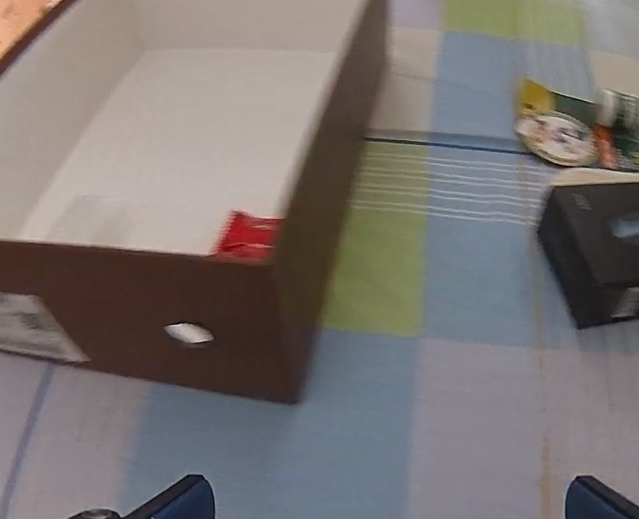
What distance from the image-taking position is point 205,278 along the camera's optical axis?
0.726 feet

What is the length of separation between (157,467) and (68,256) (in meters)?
0.12

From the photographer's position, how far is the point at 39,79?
0.39 metres

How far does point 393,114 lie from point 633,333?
0.25 m

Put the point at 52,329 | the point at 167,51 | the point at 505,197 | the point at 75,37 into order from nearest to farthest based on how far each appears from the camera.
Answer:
the point at 52,329 → the point at 505,197 → the point at 75,37 → the point at 167,51

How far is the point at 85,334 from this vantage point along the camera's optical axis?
28.2cm

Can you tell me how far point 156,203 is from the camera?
1.315 ft

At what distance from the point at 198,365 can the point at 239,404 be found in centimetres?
3.6

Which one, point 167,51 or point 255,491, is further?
point 167,51

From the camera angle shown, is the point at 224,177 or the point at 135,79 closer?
the point at 224,177

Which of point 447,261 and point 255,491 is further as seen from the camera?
point 447,261

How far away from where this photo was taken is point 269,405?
29.9cm

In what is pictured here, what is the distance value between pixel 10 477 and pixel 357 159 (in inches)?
11.65

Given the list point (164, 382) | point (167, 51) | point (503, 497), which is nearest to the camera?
point (503, 497)

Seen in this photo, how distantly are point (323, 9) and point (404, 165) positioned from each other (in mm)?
170

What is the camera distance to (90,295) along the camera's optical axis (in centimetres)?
24.9

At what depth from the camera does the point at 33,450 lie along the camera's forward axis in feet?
0.95

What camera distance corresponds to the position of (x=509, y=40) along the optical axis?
518 millimetres

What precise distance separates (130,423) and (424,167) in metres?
0.26

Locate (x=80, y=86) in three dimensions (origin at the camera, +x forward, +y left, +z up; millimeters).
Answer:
(447, 203, 149)

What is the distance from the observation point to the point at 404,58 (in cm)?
50.0

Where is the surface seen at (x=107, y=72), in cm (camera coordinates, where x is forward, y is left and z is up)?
(48.3, 19.3, 17.2)

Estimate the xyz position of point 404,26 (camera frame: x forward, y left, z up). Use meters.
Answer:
(0.537, -0.077, 0.232)
